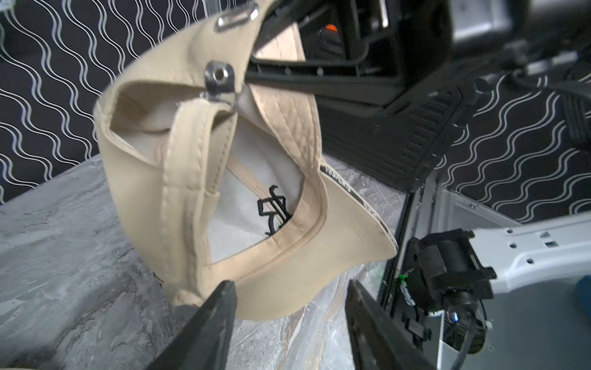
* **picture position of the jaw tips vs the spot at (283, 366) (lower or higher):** Higher.
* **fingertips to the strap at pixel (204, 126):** 3.2 inches.
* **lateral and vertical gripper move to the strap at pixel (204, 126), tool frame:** 1.5 inches to the left; 2.5 inches up.
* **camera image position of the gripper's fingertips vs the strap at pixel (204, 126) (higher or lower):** Lower.
